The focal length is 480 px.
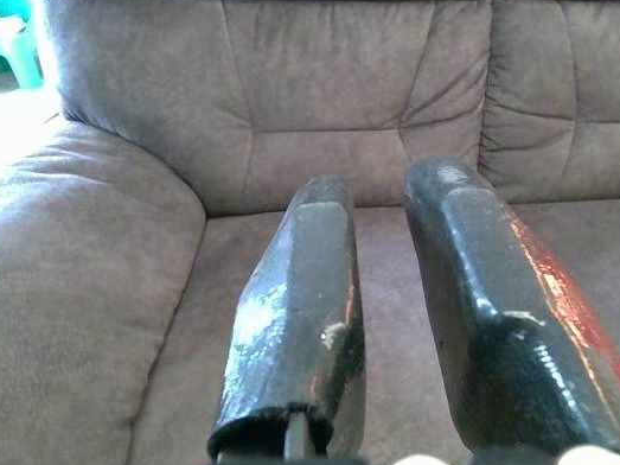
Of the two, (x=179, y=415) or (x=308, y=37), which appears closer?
(x=179, y=415)

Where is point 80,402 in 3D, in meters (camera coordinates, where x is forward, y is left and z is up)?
(0.385, 0.178, -0.131)

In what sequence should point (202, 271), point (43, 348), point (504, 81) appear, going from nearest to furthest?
point (43, 348), point (202, 271), point (504, 81)

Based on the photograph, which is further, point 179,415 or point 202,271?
point 202,271

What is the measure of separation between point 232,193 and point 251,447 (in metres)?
0.670

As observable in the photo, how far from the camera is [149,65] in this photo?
659mm

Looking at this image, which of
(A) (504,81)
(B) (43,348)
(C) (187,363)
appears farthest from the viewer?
(A) (504,81)

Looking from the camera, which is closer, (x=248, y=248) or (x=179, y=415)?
(x=179, y=415)

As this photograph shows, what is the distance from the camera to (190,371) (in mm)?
482

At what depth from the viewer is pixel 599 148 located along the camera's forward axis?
0.735 meters

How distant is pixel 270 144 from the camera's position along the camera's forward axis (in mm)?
701

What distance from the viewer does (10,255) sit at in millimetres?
447

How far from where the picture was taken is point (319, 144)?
2.315 feet

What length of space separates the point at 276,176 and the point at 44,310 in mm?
375

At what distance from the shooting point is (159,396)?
462mm

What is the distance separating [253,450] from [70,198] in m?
0.553

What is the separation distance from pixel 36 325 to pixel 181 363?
0.463 ft

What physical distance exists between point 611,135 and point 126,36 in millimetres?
752

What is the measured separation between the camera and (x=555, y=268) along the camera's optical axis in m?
0.065

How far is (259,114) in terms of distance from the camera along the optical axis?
68.7 centimetres

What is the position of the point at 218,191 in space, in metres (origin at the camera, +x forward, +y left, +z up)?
(0.716, 0.135, 0.063)

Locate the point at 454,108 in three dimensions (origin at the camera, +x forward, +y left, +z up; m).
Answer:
(0.724, -0.227, 0.195)
